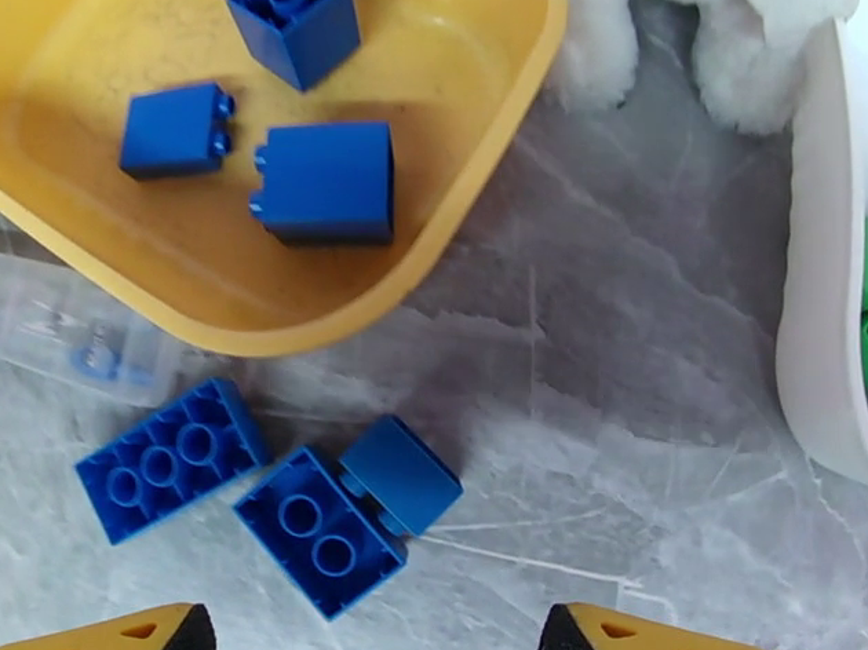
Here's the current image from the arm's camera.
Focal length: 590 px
If the photo were mistakenly rotated 180 degrees and then flipped left-to-right, which side of centre would the white tub near x=838, y=143 be on, right or left?
right
In the camera view, is neither 'the gripper is left of the blue brick near x=203, y=439' nor 'the blue brick near x=203, y=439 is right of the gripper' false?
no
